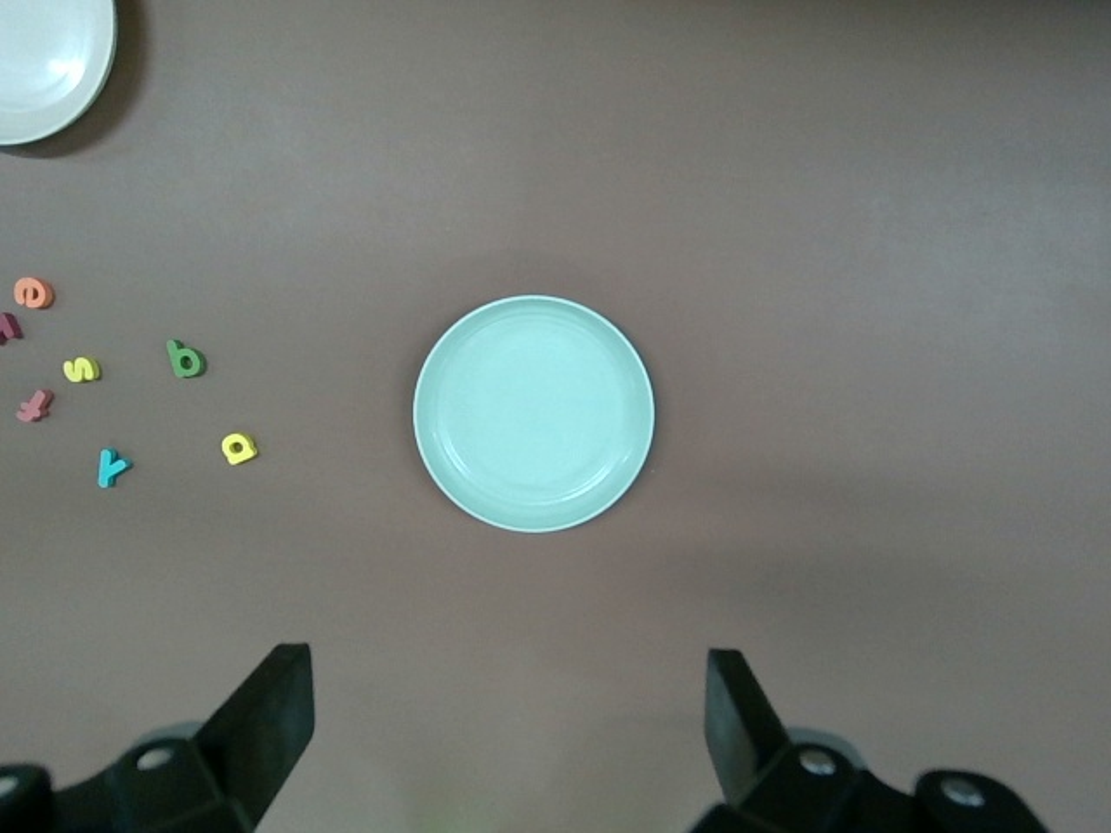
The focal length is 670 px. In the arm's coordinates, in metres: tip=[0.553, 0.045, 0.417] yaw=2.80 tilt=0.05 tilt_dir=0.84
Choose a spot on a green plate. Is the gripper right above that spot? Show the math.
Green plate: at (533, 412)
Going straight down, the gripper lands at: (551, 410)
Gap right in the image ~ -0.015 m
Gap up in the image ~ -0.001 m
Image right, in the arm's axes = (cos(yaw), sin(yaw)) = (cos(2.80), sin(2.80)) = (-0.942, 0.335)
Image up, in the arm's axes = (-sin(yaw), cos(yaw)) = (-0.335, -0.942)
Move = gap right * image right + gap up * image up = -0.015 * (-0.942, 0.335) + (-0.001) * (-0.335, -0.942) = (0.014, -0.004) m
New position = tip + move = (0.553, 0.045) + (0.014, -0.004) = (0.567, 0.041) m
Distance to move = sqrt(0.014**2 + (-0.004)**2) = 0.015 m
Lined up (within 0.02 m)? 0.015 < 0.02, so yes
